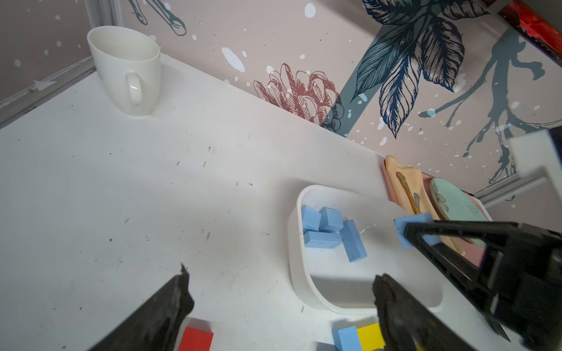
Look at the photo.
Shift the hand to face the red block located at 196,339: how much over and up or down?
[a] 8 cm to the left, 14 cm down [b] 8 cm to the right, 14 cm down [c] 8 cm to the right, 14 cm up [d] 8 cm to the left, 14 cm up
[a] 8 cm to the left, 14 cm down
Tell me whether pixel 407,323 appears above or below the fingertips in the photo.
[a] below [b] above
[a] below
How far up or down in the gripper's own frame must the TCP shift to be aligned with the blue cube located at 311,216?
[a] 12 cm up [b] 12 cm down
[b] 12 cm down
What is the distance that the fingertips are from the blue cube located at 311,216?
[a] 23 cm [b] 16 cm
[a] 23 cm
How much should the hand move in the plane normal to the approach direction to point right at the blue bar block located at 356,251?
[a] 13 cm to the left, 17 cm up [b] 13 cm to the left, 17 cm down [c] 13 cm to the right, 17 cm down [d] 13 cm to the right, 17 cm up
[c] 13 cm to the right, 17 cm down
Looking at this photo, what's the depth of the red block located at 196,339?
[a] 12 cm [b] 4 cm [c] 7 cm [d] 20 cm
[d] 20 cm
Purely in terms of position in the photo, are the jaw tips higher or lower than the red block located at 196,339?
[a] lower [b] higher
[b] higher
